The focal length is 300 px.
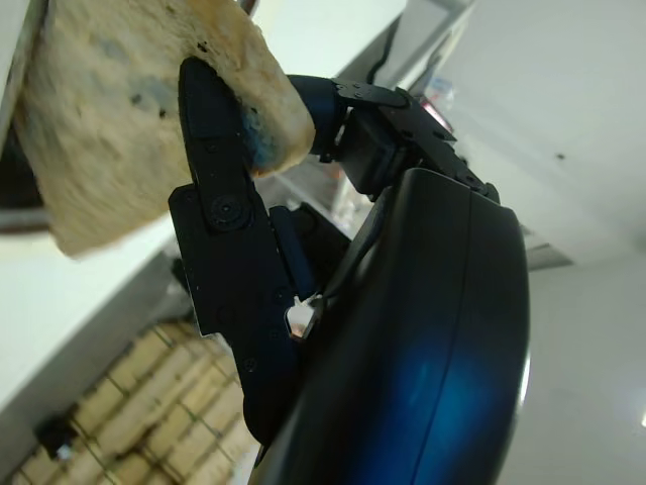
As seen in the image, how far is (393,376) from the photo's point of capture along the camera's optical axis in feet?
0.173

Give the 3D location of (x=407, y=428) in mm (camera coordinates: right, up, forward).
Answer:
(15, -32, 51)

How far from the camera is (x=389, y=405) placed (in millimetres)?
52

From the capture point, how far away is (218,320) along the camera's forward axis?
0.069 meters

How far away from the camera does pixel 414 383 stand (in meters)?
0.052

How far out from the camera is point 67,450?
7.181 feet

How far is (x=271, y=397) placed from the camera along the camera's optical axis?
67 millimetres

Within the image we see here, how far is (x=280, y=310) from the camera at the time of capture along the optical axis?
0.071 meters

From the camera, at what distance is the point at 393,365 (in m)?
0.053

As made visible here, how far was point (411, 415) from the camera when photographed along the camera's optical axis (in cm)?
5.1
